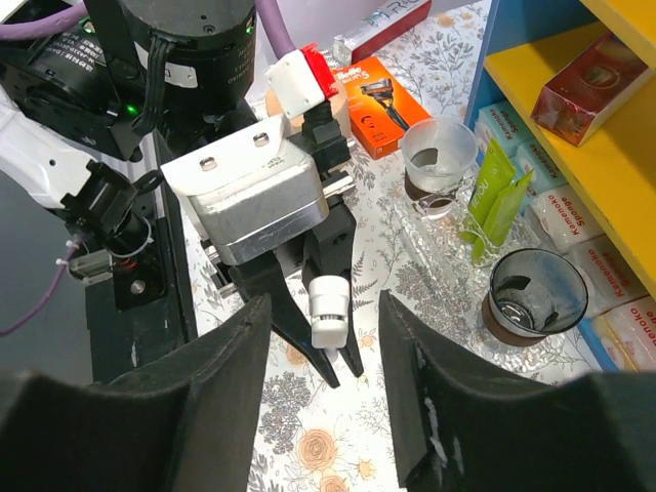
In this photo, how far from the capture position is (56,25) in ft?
0.707

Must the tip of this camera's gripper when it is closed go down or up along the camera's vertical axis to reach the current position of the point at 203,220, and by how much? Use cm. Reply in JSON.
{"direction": "up", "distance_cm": 2.8}

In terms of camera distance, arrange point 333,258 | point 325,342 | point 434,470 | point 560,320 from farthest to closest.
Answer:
point 560,320 > point 333,258 > point 325,342 > point 434,470

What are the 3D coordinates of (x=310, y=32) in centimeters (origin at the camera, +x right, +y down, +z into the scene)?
(-3.3, -39.4, 72.2)

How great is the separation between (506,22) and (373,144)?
0.214 meters

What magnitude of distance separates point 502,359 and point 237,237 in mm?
399

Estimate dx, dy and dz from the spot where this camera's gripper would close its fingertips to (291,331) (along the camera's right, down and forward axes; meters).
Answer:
(-0.019, 0.025, 0.071)

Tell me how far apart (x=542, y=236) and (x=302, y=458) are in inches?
14.22

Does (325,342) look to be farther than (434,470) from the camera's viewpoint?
Yes

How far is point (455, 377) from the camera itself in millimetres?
74

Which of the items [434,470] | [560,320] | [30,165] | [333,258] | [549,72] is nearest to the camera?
[434,470]

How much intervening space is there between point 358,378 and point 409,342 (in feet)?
1.228

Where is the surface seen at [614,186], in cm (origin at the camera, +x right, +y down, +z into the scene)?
(26.0, -5.9, 36.2)

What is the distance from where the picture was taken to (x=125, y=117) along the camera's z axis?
22.3 centimetres

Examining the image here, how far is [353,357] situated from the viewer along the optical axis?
24.5 cm

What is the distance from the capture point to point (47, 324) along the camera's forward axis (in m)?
0.533

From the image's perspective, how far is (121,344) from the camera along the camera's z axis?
1.658 ft

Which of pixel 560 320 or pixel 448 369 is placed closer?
pixel 448 369

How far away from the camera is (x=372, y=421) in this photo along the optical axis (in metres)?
0.428

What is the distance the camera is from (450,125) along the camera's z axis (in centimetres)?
46.1

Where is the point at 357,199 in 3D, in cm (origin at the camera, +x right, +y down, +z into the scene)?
(4.0, -7.1, 56.0)

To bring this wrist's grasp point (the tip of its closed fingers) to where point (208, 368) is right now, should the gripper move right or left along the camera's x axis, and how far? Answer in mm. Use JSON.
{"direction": "left", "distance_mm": 23}

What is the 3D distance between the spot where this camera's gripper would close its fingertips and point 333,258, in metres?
0.054

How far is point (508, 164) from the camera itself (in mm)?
372

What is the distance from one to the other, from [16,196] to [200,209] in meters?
0.704

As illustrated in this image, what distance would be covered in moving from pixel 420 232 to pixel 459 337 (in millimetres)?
143
